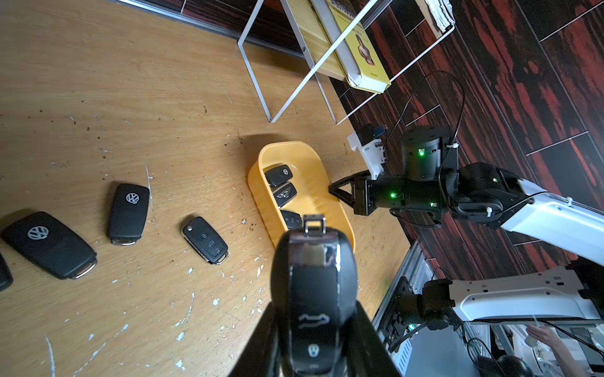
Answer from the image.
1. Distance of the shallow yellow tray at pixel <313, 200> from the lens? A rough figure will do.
0.48 m.
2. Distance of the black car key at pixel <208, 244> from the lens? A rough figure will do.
0.29 m.
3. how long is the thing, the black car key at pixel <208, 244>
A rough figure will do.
0.07 m.
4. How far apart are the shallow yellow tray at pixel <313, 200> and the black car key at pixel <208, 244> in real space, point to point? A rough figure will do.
0.24 m.
